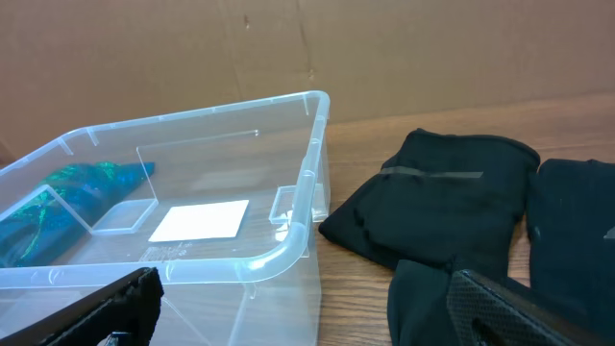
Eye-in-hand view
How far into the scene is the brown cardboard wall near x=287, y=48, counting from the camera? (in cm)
Maybe 57.6 centimetres.
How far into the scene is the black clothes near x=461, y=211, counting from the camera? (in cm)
Maybe 28.6 centimetres.
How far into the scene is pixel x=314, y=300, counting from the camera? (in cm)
Maybe 25.7 centimetres.
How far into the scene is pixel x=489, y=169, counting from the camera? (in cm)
Maybe 32.2 centimetres.
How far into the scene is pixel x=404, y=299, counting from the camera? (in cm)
Maybe 23.3 centimetres.
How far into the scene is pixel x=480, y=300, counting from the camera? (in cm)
Maybe 7.9 centimetres.
